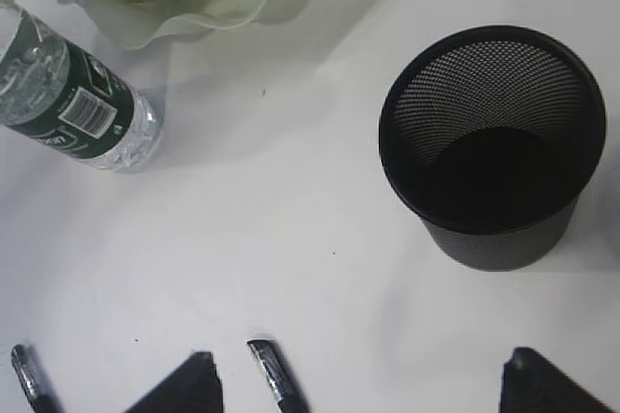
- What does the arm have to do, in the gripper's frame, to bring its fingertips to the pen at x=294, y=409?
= Left 0.033 m / down 0.134 m / forward 0.144 m.
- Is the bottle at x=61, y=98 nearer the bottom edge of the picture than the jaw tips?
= No.
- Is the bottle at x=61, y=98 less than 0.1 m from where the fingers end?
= No.
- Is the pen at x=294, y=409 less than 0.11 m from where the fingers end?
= No.
